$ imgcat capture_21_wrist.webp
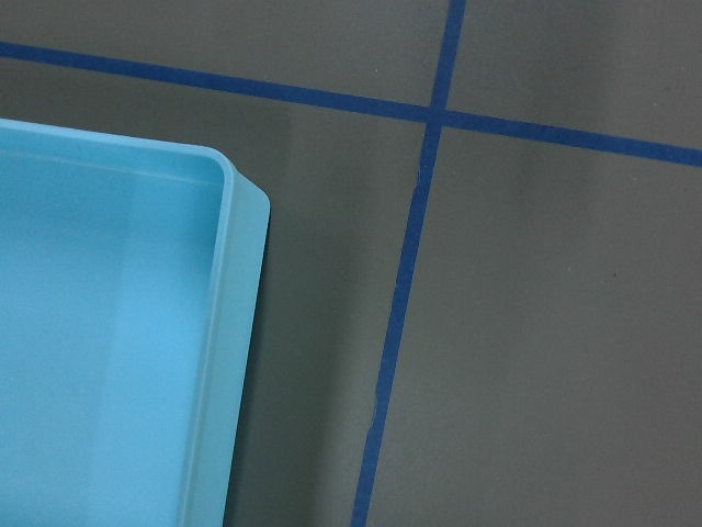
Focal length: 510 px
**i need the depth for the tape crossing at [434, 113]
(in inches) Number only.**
12.9

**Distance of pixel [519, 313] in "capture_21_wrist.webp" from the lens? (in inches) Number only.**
12.9

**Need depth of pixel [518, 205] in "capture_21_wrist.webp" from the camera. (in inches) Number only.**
12.8

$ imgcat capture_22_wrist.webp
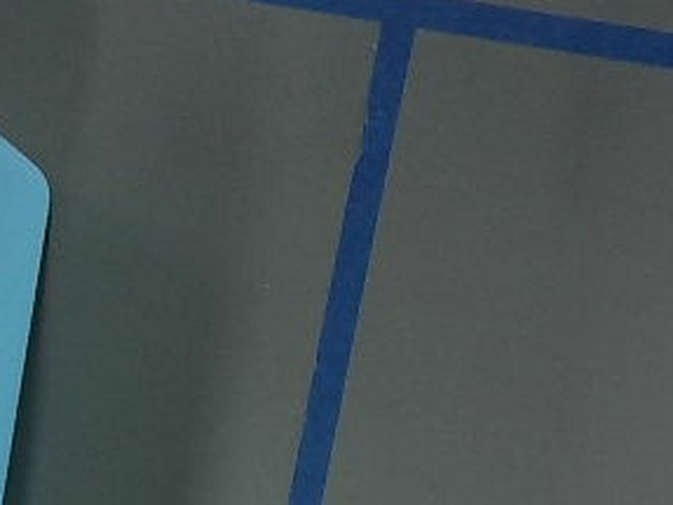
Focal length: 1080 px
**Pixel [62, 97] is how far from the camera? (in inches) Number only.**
13.3

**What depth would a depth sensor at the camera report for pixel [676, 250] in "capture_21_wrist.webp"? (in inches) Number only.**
12.5

